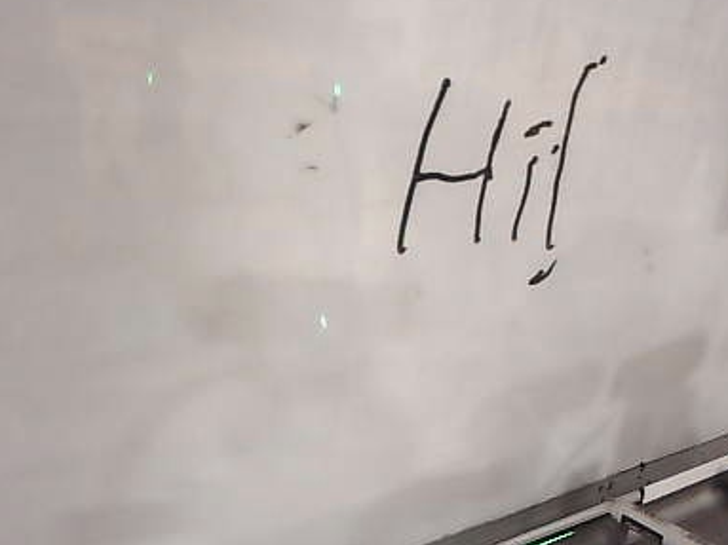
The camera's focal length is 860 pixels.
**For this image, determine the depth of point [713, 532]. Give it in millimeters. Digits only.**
543

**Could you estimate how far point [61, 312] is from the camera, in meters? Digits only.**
0.293

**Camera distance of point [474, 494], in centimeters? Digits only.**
46.0

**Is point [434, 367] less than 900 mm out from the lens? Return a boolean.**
true

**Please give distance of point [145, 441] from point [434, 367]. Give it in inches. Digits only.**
5.4

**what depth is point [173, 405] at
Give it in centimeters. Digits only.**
33.2

